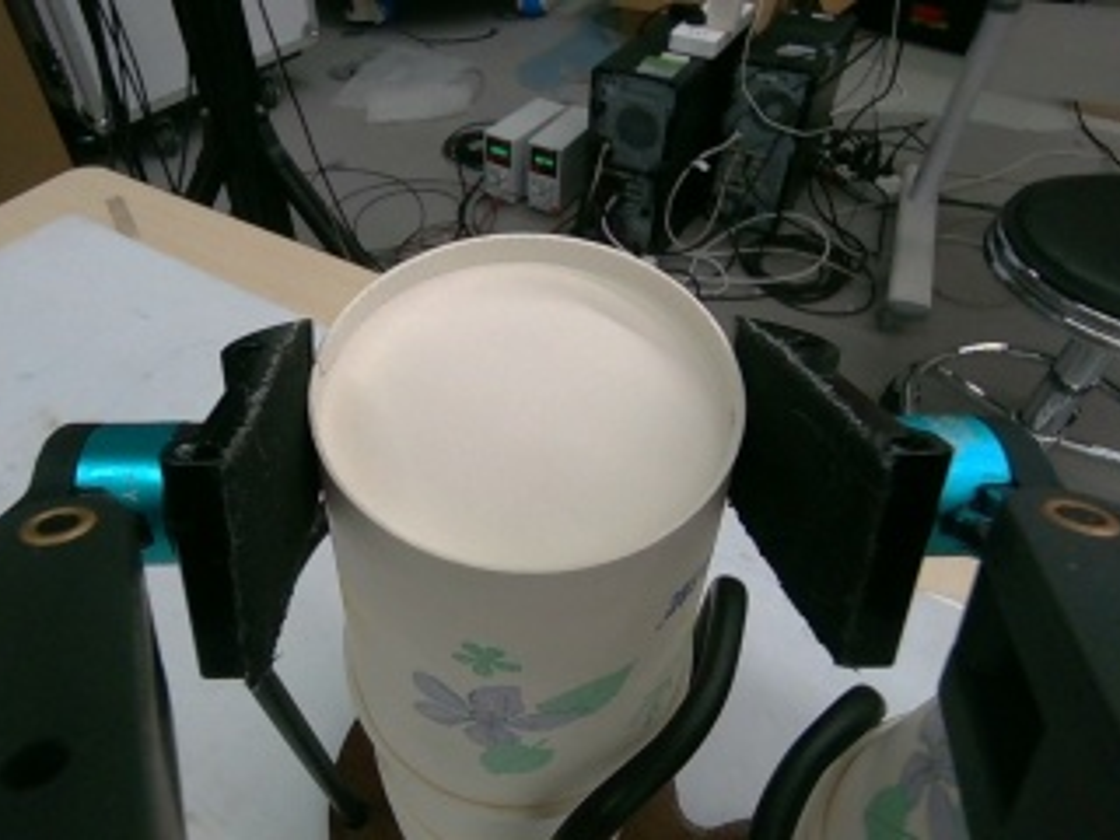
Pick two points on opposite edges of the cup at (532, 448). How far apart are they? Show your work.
True size ≈ 9.3 cm
Endpoints: (503, 235), (582, 797)
Size in the image = √((582 - 503)² + (797 - 235)²) = 568 px
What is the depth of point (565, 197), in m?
1.669
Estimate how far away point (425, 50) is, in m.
2.462
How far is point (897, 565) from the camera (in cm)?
7.6
